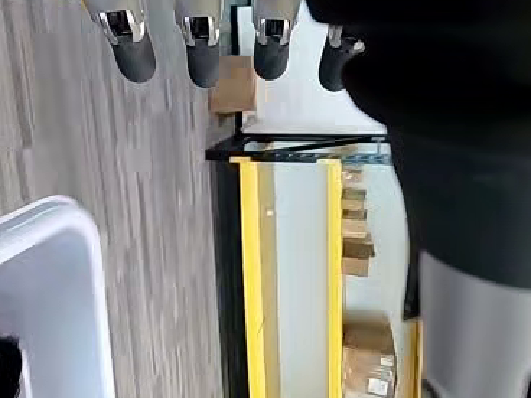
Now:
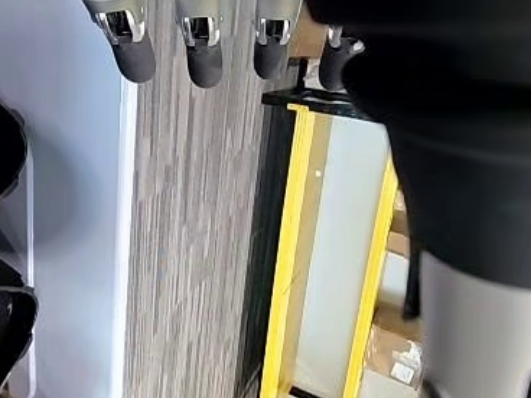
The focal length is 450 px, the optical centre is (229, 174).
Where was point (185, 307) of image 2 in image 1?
[164, 375]
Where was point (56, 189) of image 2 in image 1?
[49, 378]
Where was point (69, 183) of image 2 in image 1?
[61, 372]
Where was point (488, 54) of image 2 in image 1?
on the gripper
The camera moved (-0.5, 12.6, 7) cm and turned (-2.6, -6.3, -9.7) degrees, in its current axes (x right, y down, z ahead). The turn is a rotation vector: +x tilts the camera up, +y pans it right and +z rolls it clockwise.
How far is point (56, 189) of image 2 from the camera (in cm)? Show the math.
Same point in image 1: (49, 378)
Lens distortion: small
Corrected for the turn = (49, 378) rotated by (2.6, 6.3, 9.7) degrees = (79, 319)
Shift in y = 319 − 189 = 130 px
Pixels from centre = 319 − 174 = 145 px
Depth = (focal length × move down − pixels from centre × move ahead) ÷ shift = (450 × 12.6 − 145 × 7) ÷ 130 = (5670 − 1015) ÷ 130 = 4655 ÷ 130 = 35.8 cm
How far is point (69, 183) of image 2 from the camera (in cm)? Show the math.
Same point in image 1: (61, 372)
Lens distortion: small
Corrected for the turn = (61, 372) rotated by (2.6, 6.3, 9.7) degrees = (90, 316)
Shift in y = 316 − 183 = 133 px
Pixels from centre = 316 − 174 = 142 px
Depth = (focal length × move down − pixels from centre × move ahead) ÷ shift = (450 × 12.6 − 142 × 7) ÷ 133 = (5670 − 994) ÷ 133 = 4676 ÷ 133 = 35.2 cm
